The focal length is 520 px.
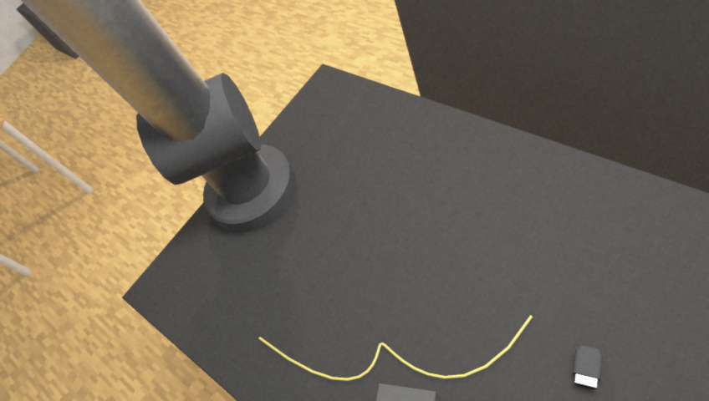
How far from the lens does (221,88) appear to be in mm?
631

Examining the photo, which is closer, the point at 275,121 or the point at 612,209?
the point at 612,209

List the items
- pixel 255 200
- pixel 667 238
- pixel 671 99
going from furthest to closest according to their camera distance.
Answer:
1. pixel 671 99
2. pixel 255 200
3. pixel 667 238

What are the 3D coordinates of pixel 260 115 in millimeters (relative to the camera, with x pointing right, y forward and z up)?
(-371, 2049, 334)

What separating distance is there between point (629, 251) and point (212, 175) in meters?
0.525

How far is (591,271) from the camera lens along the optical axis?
59.9cm

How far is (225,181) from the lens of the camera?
71.2 cm

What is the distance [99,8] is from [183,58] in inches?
4.90

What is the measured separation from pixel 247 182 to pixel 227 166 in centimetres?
4.7

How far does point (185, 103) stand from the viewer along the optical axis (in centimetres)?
59.1

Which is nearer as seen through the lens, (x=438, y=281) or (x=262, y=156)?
(x=438, y=281)

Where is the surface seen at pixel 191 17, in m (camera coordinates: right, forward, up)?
(-0.802, 2.563, 0.901)

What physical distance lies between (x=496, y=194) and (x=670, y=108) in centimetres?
38.3

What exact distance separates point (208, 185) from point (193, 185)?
121.9cm

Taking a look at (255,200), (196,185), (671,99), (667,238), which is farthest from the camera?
(196,185)

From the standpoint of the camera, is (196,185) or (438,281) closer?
(438,281)

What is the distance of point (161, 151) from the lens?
636 mm

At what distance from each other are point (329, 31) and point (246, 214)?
1.628 metres

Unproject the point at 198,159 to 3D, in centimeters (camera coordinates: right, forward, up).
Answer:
(-19.4, 64.8, 5.2)

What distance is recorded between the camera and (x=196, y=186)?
1947 mm

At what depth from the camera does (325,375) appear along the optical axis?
62.2 centimetres

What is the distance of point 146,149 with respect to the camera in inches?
24.98

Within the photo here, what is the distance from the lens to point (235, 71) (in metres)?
2.242
